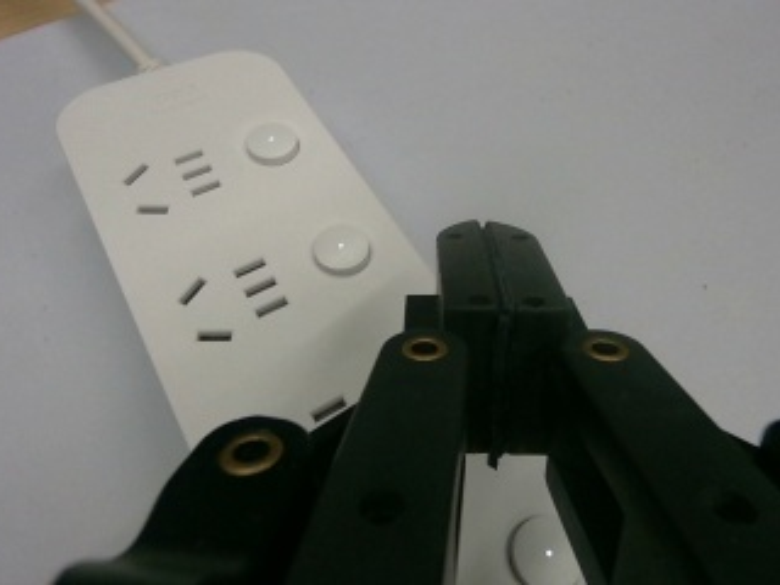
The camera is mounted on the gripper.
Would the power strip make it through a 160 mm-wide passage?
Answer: Yes
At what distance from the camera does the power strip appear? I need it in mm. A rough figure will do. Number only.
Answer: 133
